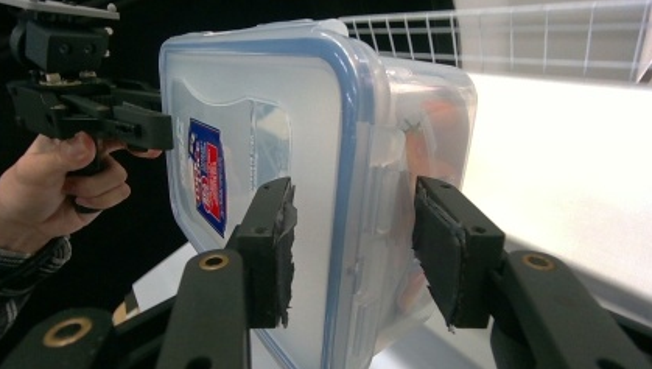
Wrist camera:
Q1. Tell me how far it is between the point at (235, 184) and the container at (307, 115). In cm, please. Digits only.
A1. 8.9

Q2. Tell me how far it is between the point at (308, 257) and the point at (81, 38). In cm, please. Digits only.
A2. 25.6

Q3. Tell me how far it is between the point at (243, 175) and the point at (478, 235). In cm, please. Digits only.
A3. 12.3

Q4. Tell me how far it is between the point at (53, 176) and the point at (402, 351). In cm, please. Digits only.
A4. 34.3

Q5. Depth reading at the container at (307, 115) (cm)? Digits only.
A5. 10.1

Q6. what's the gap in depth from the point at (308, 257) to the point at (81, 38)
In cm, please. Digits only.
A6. 13.5

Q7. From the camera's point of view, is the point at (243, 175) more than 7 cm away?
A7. yes

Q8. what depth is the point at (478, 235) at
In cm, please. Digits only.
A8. 7.1

